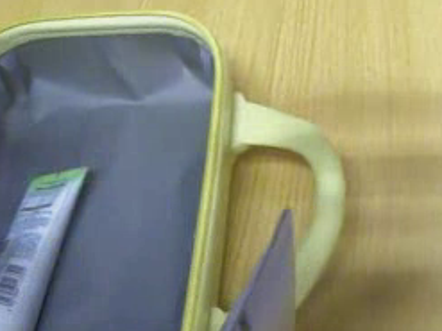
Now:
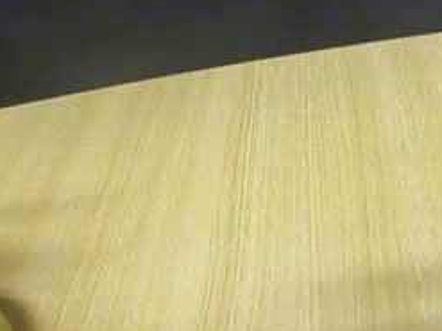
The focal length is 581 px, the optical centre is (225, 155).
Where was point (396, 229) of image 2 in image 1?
out of view
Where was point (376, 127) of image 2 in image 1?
out of view
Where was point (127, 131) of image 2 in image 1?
out of view
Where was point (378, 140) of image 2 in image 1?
out of view
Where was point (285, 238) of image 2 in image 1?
out of view
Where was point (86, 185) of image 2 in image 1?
out of view
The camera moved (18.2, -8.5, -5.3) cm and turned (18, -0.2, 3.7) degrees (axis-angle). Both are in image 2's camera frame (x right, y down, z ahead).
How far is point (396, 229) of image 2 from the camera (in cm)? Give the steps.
Same point in image 1: out of view, so can't triangulate
Depth ≈ 44.2 cm
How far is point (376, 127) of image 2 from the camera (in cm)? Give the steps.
Same point in image 1: out of view, so can't triangulate
Depth ≈ 54.6 cm
